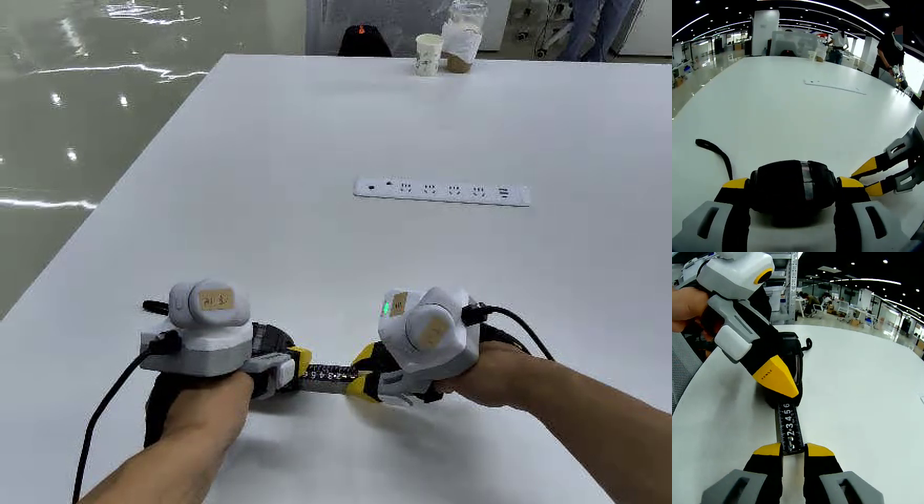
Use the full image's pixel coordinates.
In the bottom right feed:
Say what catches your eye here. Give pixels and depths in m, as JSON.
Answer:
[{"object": "blade", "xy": [788, 429], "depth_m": 0.119}]

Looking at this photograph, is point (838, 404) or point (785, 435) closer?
point (785, 435)

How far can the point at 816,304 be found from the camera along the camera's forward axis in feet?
11.84

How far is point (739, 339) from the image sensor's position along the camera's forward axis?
0.292 ft

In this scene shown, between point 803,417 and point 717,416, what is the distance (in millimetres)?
129

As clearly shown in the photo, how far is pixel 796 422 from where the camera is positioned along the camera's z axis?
12.7 cm

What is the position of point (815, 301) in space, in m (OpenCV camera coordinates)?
(0.619, -2.751, 3.615)

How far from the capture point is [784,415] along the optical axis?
0.14 m

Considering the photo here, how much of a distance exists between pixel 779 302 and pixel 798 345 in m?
1.08

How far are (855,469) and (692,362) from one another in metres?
0.40

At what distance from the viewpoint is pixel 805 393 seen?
0.632 feet

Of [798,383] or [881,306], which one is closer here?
[798,383]

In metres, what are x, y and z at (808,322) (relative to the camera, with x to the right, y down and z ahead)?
(0.300, -1.601, 3.192)

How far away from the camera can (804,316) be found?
3693 mm

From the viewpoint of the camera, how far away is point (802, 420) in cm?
15.4

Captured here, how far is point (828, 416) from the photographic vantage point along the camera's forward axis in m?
0.16

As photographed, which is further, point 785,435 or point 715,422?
point 715,422

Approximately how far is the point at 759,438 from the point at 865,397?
0.19 meters
